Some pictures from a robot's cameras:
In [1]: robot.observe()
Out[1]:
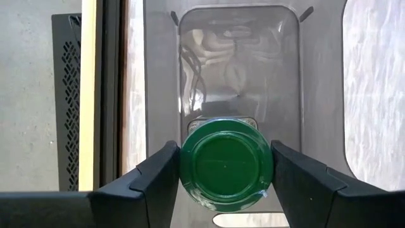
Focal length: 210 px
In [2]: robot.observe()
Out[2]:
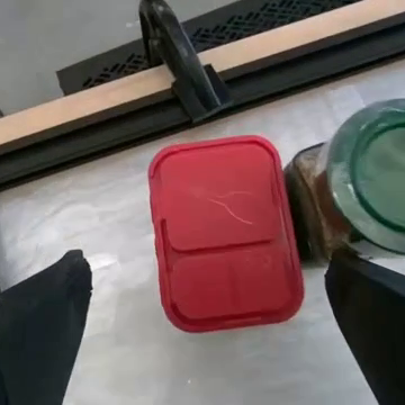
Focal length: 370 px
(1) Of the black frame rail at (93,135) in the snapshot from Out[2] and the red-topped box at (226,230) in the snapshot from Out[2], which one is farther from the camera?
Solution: The black frame rail is deeper.
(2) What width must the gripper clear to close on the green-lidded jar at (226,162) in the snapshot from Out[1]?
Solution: About 4.3 centimeters across.
